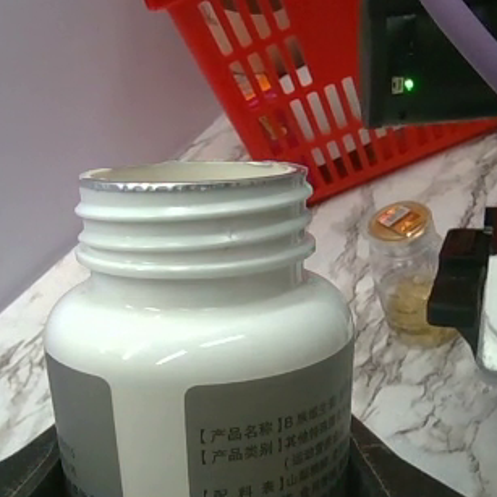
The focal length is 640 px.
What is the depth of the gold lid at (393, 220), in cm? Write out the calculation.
Physical size ≈ 3.6 cm
Edges: (371, 220), (429, 220)
Apparent size = 429 − 371 = 58 px
Depth = focal length × physical size ÷ apparent size = 640 × 3.6 ÷ 58 = 39.7 cm
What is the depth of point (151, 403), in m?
0.08
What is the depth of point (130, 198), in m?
0.08
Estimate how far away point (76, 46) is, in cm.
66.3
